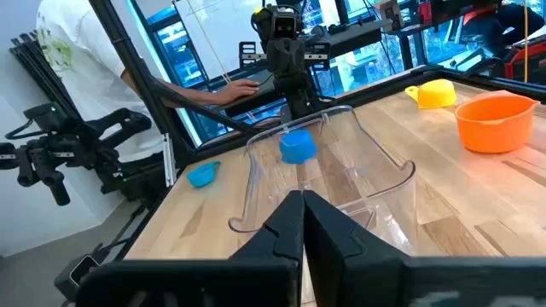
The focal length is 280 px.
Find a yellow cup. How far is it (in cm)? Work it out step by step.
Position in the image: (435, 95)
Endpoints: (428, 82), (433, 107)
Apparent size = sqrt((433 - 428)**2 + (107 - 82)**2) = 25 px
True size ~ 5.4 cm
Depth = focal length * true size / apparent size = 280 * 5.4 / 25 = 60.5 cm
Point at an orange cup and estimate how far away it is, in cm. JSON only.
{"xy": [486, 135], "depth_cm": 35.8}
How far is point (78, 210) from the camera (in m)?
2.729
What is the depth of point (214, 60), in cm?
326.2
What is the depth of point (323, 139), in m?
0.615
